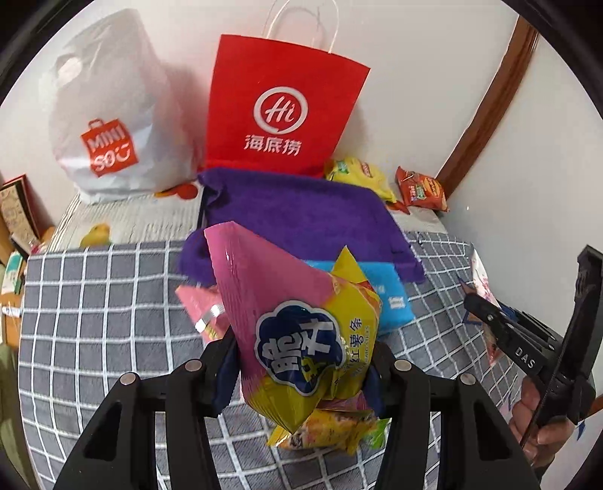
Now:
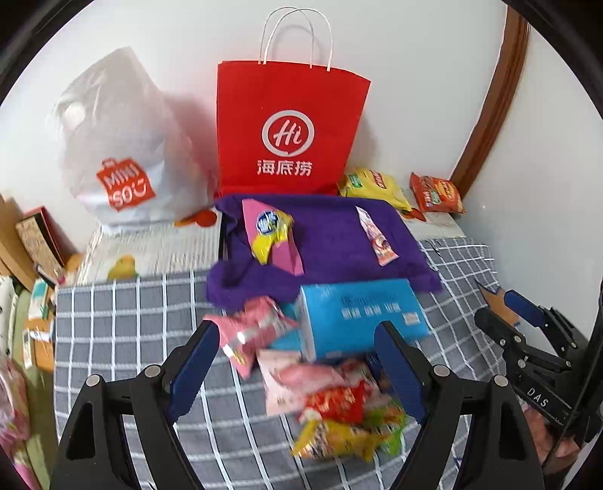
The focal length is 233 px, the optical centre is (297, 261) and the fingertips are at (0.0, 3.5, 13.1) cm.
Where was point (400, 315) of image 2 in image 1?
[385, 298]
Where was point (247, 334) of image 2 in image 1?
[223, 308]
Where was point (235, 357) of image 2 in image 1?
[207, 332]
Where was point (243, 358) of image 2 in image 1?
[216, 333]
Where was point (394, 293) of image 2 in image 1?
[380, 276]
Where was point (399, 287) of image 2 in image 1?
[385, 270]
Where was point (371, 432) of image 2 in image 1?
[356, 420]
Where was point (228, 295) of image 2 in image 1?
[204, 265]
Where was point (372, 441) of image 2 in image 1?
[356, 430]
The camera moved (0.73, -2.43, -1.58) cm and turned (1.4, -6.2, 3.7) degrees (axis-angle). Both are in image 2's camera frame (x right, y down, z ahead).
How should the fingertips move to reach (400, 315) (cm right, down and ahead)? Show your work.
Same point in image 1: (385, 298)
Lens distortion: too large to triangulate
Depth ≈ 26.0 cm
Right of the camera ≈ 12.6 cm
Down from the camera ≈ 6.5 cm
From the fingertips = (right, down, depth) − fingertips = (12.6, 6.5, 26.0) − (0.0, 3.5, 13.1) = (12.6, 3.0, 12.9) cm
If I closed now, would that point be between the fingertips? no
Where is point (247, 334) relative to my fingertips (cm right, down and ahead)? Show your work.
Same point in image 1: (223, 308)
Lens distortion: too large to triangulate
Depth ≈ 23.3 cm
Right of the camera ≈ -5.2 cm
Down from the camera ≈ 7.7 cm
From the fingertips = (right, down, depth) − fingertips = (-5.2, 7.7, 23.3) − (0.0, 3.5, 13.1) = (-5.2, 4.2, 10.2) cm
If I closed now, would that point be between the fingertips? no
